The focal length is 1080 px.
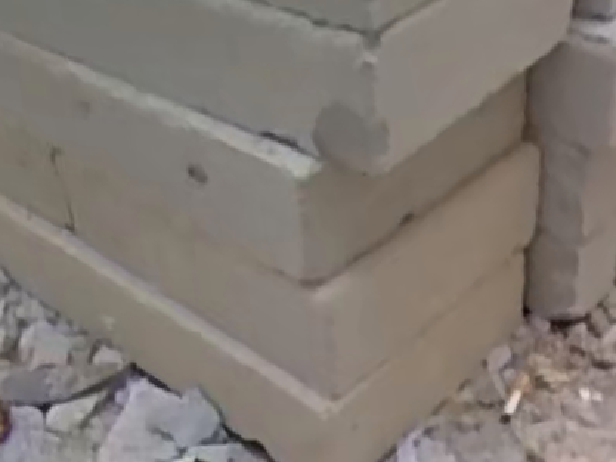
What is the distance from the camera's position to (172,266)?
25.95 inches

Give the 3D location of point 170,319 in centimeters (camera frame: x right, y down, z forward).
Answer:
(-8.7, 5.6, 68.5)

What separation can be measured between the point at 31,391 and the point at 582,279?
1.223ft

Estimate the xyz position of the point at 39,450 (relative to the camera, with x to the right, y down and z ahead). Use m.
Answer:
(-0.170, 0.139, 0.690)

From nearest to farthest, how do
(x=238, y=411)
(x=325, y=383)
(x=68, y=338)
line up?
1. (x=325, y=383)
2. (x=238, y=411)
3. (x=68, y=338)

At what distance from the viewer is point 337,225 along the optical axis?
55.8 cm

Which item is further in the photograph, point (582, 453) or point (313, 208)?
point (582, 453)

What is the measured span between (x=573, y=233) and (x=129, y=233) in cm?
28.5

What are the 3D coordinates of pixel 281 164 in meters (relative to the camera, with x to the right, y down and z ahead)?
(-0.013, -0.033, 0.535)

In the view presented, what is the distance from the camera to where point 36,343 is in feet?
2.487

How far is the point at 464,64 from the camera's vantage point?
21.03 inches

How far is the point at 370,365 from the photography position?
0.616 m

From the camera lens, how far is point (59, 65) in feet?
2.102

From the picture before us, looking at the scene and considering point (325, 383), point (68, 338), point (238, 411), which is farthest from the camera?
point (68, 338)

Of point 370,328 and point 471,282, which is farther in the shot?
point 471,282

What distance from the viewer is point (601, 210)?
0.698 metres

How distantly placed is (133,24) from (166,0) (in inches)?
1.28

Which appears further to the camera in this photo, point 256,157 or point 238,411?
point 238,411

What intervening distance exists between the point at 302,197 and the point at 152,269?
0.172 metres

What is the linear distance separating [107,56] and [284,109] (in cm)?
13.2

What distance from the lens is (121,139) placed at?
2.092 ft

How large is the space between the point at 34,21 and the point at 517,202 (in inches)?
12.48

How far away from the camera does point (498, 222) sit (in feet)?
2.232
